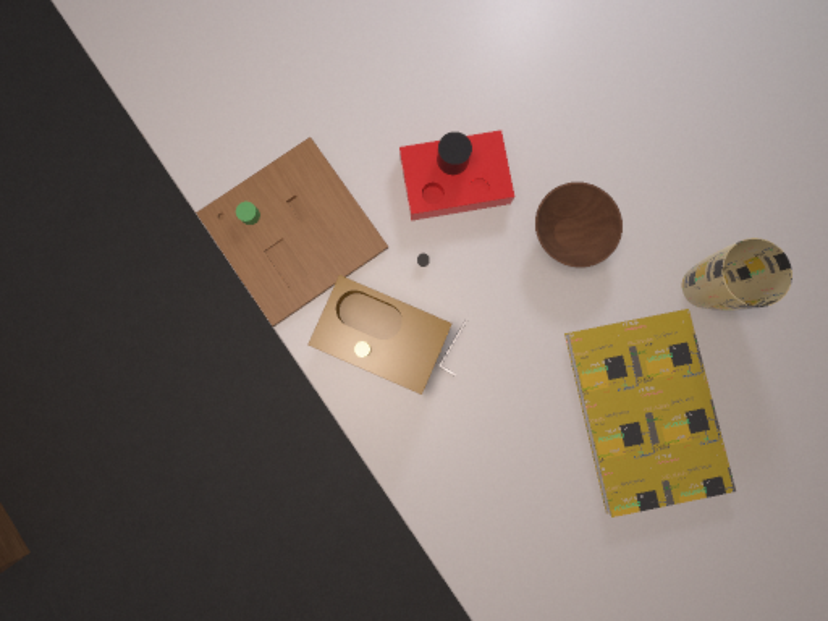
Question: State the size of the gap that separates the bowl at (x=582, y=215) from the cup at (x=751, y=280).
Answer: around 10.4 cm

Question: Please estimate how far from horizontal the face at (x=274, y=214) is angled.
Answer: around 0°

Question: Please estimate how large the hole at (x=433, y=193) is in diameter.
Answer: around 3.1 cm

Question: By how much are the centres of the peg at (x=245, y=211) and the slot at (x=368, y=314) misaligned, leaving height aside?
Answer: around 22.4 cm

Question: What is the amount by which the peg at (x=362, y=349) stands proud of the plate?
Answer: around 1.5 cm

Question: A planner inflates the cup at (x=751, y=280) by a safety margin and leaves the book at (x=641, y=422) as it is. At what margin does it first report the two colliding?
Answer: around 1.2 cm

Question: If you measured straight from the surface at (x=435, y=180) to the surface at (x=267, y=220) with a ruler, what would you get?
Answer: around 23.9 cm

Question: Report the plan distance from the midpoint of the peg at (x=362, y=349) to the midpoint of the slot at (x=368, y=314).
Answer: around 4.4 cm

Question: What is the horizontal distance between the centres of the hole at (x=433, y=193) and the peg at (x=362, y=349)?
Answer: around 22.9 cm

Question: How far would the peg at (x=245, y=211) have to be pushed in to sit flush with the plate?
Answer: around 2.0 cm

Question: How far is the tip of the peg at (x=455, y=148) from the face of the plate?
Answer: around 3.7 cm

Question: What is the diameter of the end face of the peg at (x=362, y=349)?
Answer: around 1.9 cm

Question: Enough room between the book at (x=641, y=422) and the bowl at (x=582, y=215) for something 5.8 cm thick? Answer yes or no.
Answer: yes

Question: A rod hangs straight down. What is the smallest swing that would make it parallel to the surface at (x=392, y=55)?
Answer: around 90°

